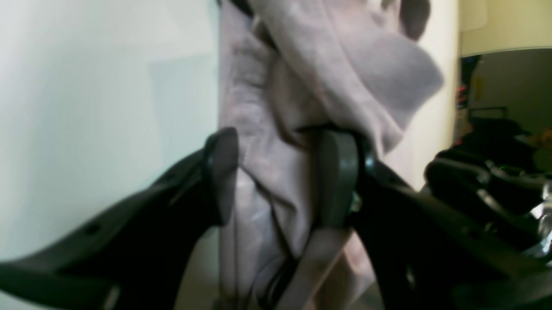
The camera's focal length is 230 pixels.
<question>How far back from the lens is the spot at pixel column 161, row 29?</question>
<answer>approximately 9.0 centimeters</answer>
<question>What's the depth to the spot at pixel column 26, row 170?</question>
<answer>approximately 6.5 centimeters</answer>
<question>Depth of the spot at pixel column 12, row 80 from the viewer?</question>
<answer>approximately 6.1 centimeters</answer>
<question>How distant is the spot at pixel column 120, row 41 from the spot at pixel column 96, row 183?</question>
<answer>approximately 4.9 centimeters</answer>
